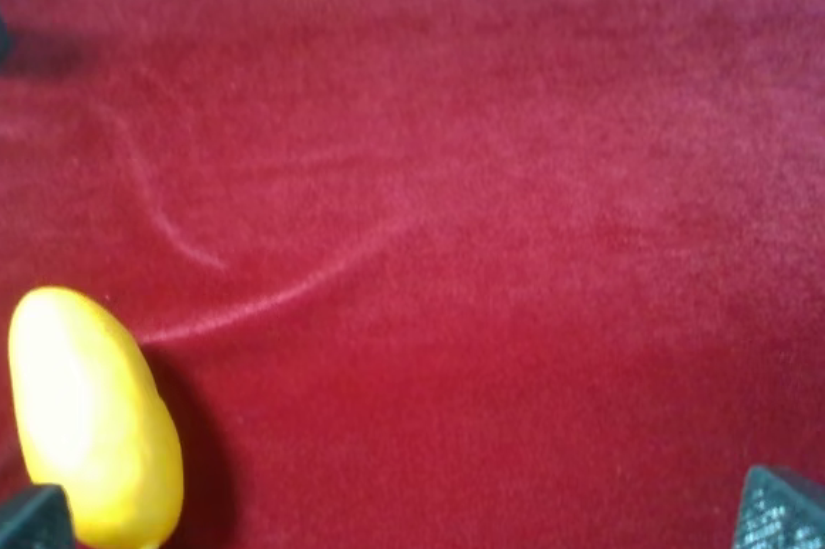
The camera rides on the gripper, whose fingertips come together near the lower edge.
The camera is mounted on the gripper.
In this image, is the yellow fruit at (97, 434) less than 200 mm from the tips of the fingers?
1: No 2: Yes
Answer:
1
